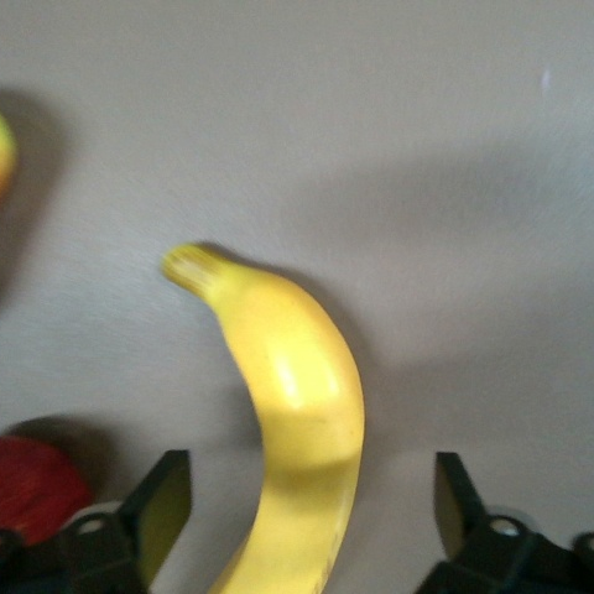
jaws-to-curved yellow banana at [292, 355] translation (meters; positive means left and up and forward):
+0.01, +0.04, +0.00
end-effector offset to the streaked red apple at [6, 482] (meters; use signs: + is left and up and forward):
+0.10, +0.00, +0.00
